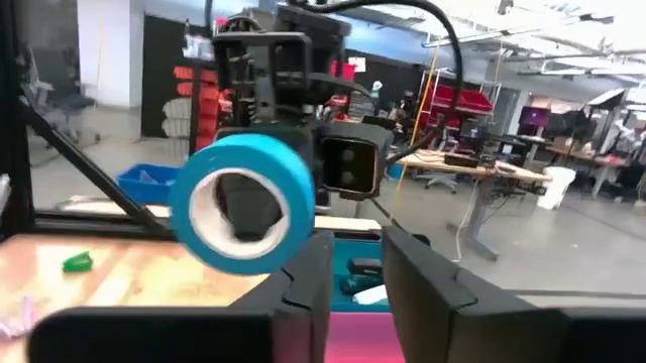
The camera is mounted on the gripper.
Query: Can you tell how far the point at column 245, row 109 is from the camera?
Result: around 22 centimeters
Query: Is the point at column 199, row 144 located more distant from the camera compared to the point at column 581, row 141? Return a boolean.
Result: false
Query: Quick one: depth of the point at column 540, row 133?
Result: around 519 centimeters
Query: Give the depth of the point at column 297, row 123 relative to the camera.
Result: around 21 centimeters
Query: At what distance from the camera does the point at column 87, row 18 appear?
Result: around 405 centimeters
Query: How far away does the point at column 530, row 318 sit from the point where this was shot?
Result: around 4 centimeters
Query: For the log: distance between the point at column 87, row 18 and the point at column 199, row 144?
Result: around 301 centimeters
